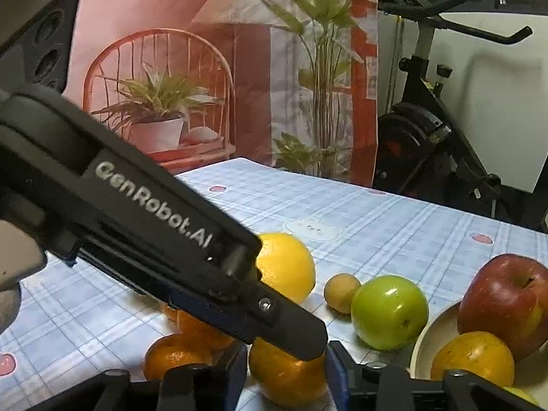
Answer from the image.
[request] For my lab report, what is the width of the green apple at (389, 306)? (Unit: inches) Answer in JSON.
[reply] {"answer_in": 1.8}
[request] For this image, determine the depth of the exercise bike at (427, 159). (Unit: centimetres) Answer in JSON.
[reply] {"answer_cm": 109.8}
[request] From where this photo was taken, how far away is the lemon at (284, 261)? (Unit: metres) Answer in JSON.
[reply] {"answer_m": 0.228}
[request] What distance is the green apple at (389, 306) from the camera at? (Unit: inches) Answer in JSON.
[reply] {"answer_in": 7.9}
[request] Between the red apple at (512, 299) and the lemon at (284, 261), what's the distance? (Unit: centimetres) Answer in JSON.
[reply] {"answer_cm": 13.5}
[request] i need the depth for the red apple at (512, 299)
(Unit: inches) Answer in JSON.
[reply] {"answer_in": 6.5}
